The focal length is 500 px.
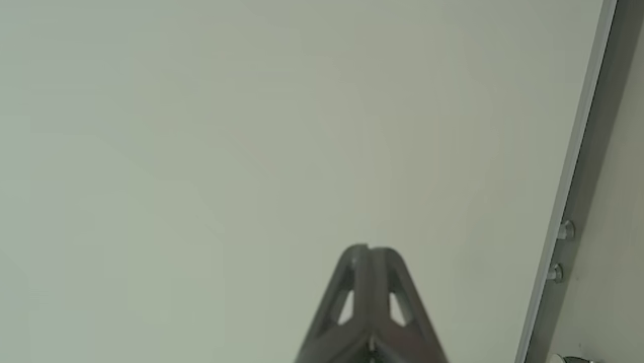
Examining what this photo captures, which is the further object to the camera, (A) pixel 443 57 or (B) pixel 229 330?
(B) pixel 229 330

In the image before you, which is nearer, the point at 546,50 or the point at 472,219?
the point at 546,50

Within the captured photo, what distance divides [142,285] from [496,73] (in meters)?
0.622

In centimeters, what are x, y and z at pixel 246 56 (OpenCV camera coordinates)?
(-9.7, -16.2, 66.9)

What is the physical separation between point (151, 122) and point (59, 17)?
159 millimetres

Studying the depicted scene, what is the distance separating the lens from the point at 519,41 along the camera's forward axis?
0.678 metres

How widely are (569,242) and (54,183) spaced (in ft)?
2.790

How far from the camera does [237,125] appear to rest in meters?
0.705

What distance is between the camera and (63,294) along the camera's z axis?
78.9 centimetres

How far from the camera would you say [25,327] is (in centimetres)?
80.9

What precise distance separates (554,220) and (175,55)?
63.0 centimetres

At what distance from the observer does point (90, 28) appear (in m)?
0.640

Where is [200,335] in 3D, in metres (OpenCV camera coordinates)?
(-0.206, 0.262, 0.846)

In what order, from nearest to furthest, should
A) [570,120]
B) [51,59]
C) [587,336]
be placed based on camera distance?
[51,59], [570,120], [587,336]

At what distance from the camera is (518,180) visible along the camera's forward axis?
76.7 cm

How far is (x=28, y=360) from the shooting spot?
0.840 m

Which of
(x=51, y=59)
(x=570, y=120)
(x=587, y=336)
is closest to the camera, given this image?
(x=51, y=59)

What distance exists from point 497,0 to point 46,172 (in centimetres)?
65.0

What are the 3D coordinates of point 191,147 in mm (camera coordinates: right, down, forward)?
(-180, -46, 710)

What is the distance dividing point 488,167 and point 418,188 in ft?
0.366

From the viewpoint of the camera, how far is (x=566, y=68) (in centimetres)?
69.6

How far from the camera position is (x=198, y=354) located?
0.863 metres

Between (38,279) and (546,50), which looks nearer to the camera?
(546,50)
